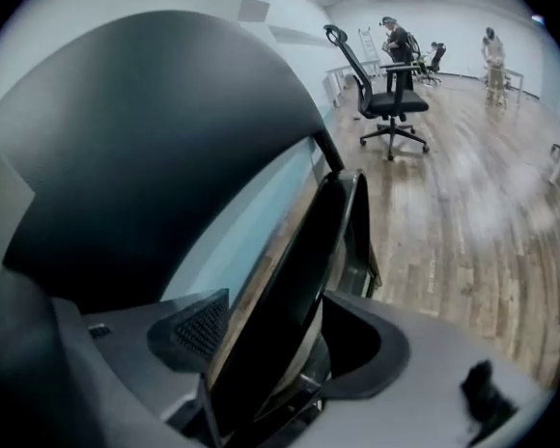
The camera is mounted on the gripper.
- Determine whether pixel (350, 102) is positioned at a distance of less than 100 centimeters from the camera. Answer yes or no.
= No
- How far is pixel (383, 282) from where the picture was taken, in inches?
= 25.9
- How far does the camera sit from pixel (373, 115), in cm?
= 99.3
